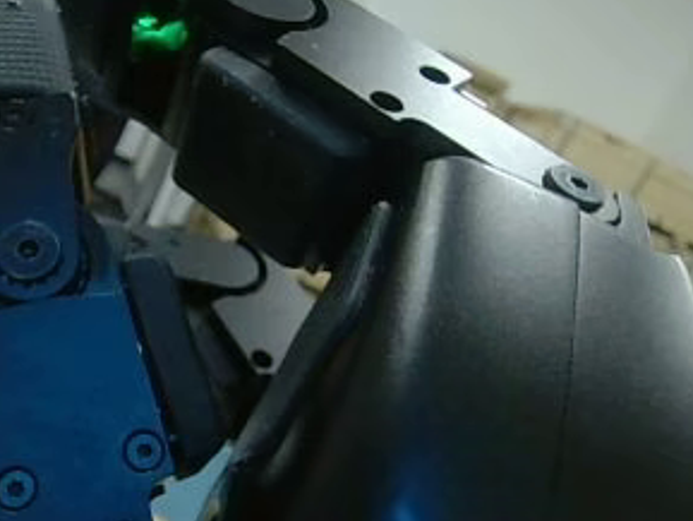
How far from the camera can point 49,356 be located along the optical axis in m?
0.072

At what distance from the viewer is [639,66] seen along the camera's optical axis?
3669mm

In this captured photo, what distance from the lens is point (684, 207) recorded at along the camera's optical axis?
12.142 ft

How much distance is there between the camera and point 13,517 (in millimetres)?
68

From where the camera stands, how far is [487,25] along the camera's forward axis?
3.520 metres

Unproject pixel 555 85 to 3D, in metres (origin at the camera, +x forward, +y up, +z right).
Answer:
(3.654, 0.791, 0.930)

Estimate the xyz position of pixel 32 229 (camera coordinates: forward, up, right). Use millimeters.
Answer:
(74, 4, -34)

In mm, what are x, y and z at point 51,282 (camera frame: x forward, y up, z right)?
(74, -2, -31)

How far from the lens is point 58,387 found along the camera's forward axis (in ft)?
0.237

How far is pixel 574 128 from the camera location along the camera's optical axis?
3.589 metres

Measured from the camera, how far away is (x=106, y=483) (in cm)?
7.1

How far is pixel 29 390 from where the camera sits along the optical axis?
0.234ft
